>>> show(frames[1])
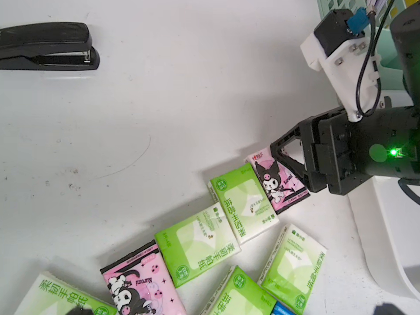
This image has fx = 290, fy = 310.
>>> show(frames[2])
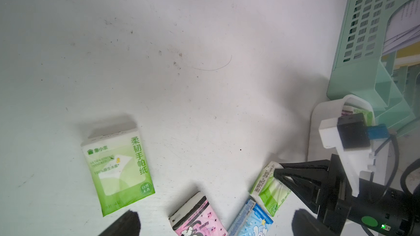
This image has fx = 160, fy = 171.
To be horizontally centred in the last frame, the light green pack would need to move right.
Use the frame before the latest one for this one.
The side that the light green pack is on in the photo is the right.
